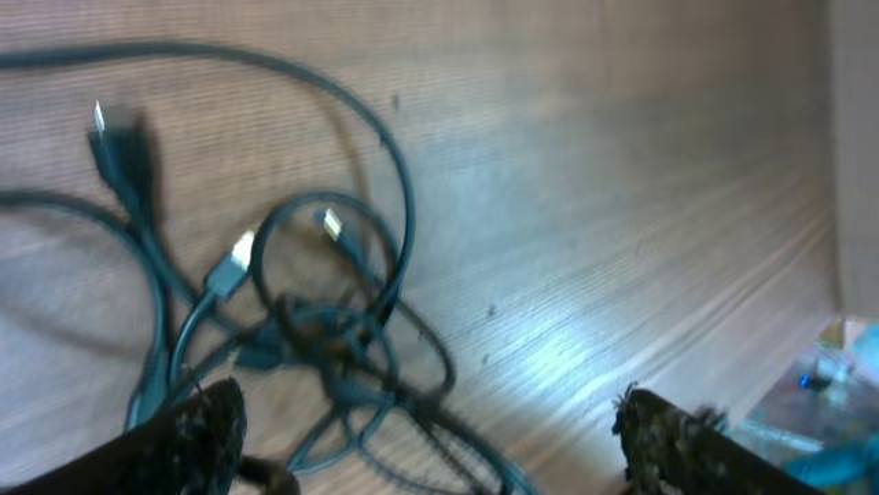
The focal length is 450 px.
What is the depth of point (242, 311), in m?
0.223
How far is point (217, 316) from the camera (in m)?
0.216
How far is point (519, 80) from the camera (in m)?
0.312
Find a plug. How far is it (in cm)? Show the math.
Location: (117, 138)
Edge pixels: (110, 108), (140, 227)
Span in pixels = √((140 - 110)² + (227 - 108)²) = 123 px
Real span ≈ 5.2 cm
Distance = focal length · real span / span in pixels = 450 · 5.2 / 123 = 19.0 cm
